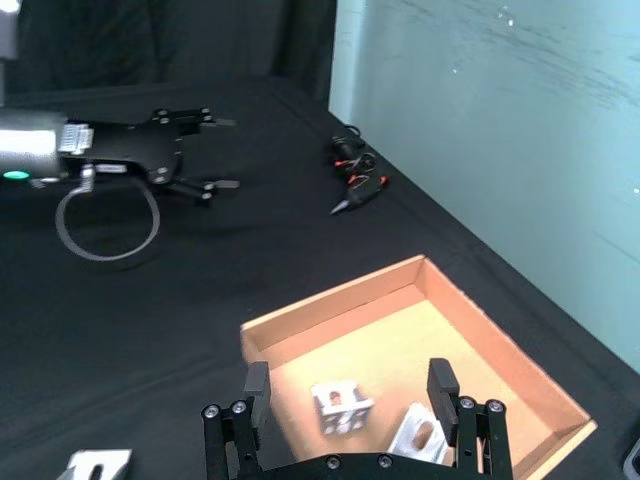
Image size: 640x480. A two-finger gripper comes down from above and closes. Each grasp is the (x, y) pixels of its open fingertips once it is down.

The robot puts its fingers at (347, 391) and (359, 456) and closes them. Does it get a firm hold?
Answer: Yes

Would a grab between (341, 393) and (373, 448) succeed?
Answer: Yes

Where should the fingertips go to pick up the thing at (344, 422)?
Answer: [[293, 410], [392, 431]]

